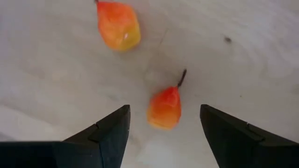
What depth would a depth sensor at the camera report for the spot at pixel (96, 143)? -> 0.056 m.
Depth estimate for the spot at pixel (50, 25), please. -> 0.127 m.
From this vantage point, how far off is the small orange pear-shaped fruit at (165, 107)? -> 0.122 m.
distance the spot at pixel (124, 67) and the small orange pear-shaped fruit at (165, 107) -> 0.051 m.
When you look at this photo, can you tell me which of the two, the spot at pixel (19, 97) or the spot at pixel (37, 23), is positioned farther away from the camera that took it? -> The spot at pixel (19, 97).
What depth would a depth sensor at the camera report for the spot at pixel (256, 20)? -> 0.111 m.
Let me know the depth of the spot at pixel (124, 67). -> 0.135 m.
